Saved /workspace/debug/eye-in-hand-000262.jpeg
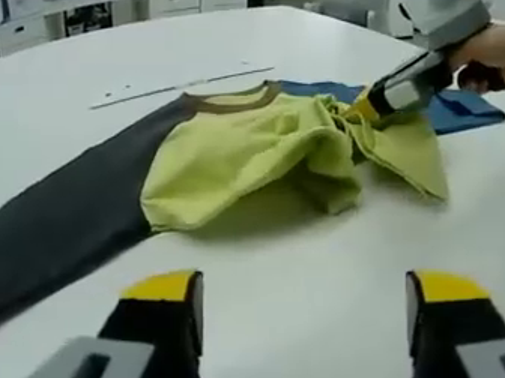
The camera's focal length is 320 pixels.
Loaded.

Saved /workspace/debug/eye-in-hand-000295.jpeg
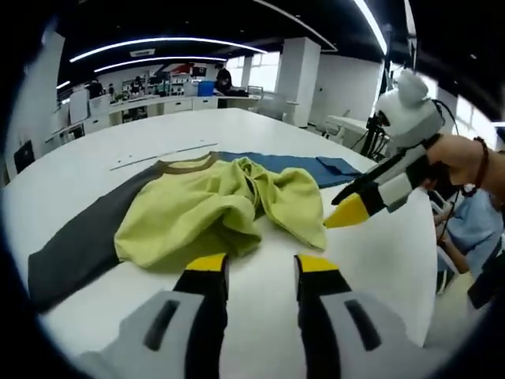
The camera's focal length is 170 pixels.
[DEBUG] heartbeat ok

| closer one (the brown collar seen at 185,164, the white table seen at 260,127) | the brown collar |
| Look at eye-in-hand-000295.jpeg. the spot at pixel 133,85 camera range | 3232 mm |
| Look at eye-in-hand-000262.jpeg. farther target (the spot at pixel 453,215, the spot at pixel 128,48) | the spot at pixel 128,48 |
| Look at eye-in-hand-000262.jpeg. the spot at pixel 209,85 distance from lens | 433 mm |
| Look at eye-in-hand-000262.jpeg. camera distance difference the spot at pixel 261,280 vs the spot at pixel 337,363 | 45 mm |
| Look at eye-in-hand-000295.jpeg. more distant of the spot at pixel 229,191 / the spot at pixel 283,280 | the spot at pixel 229,191 |
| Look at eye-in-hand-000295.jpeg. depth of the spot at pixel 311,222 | 197 mm |
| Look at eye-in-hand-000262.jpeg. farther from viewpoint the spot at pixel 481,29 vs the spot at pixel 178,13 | the spot at pixel 178,13 |
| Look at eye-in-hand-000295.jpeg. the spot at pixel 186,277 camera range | 76 mm |
